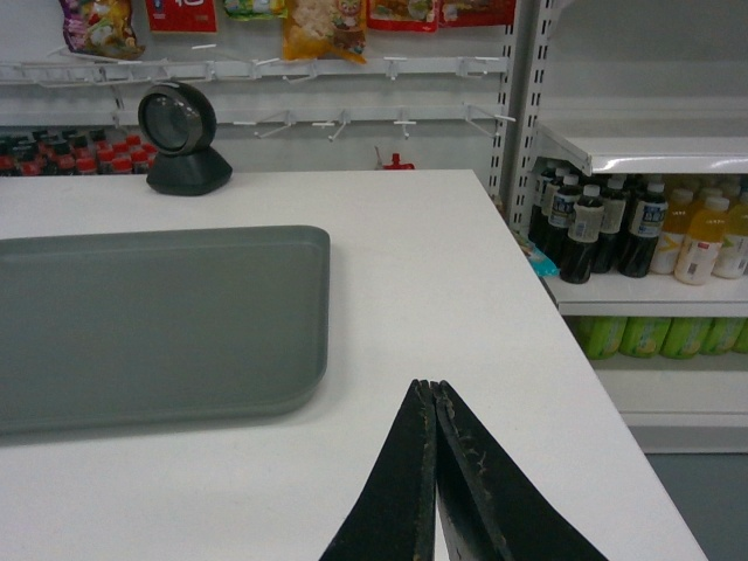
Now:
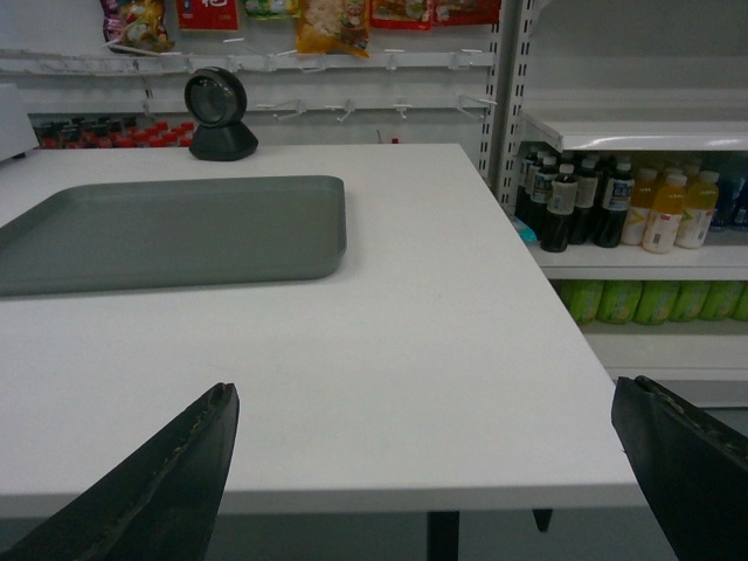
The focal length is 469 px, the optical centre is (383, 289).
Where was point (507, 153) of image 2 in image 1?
[521, 169]
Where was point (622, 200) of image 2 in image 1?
[653, 225]
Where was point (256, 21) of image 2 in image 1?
[238, 22]
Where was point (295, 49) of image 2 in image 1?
[281, 55]
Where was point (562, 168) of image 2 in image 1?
[587, 191]
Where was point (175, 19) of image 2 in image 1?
[145, 20]
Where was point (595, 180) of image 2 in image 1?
[623, 203]
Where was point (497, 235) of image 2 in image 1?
[534, 321]
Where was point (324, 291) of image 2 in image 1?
[293, 438]
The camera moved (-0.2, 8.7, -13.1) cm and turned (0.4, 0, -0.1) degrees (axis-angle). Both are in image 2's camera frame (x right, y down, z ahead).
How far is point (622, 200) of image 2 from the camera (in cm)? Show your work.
Match in image 1: (653, 225)
Lens distortion: small
With the camera's turn undone = (653, 225) rotated by (-0.4, 0, 0.1) degrees = (653, 229)
Parallax in x = 653 - 622 = 31 px
Pixels from centre = 653 - 383 = 270 px
Depth = (focal length · move right - pixels from centre · move ahead) / parallax = (469 · (-0.2) - 270 · (-13.1)) / 31 = (-93.8 - (-3537)) / 31 = 3443.2 / 31 = 111.1 cm
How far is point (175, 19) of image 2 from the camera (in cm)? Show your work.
Match in image 1: (145, 20)
Lens distortion: small
With the camera's turn undone = (145, 20) rotated by (-0.4, 0, 0.1) degrees = (146, 24)
Parallax in x = 146 - 175 = -29 px
Pixels from centre = 146 - 383 = -237 px
Depth = (focal length · move right - pixels from centre · move ahead) / parallax = (469 · (-0.2) - (-237) · (-13.1)) / (-29) = (-93.8 - 3104.7) / (-29) = -3198.5 / (-29) = 110.3 cm
